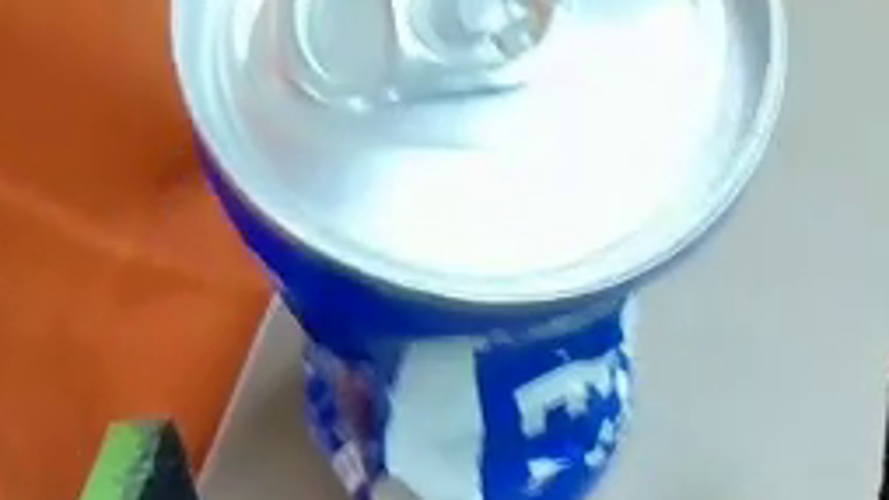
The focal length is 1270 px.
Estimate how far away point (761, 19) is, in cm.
10.8
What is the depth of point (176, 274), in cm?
22.3
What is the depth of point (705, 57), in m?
0.106
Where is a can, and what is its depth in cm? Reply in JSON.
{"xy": [474, 148], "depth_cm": 10.0}
